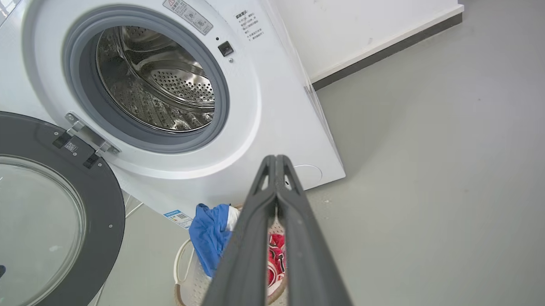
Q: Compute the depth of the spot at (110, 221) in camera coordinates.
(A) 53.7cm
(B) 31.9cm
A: A
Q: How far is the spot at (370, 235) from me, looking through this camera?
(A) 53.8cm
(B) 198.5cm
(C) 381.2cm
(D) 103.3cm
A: A
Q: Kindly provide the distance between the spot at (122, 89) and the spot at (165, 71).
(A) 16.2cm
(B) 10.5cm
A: A
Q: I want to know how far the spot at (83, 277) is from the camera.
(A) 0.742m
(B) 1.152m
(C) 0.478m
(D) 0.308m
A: C
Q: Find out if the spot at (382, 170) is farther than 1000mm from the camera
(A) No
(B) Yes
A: A
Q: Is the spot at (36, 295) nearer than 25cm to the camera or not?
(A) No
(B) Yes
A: A
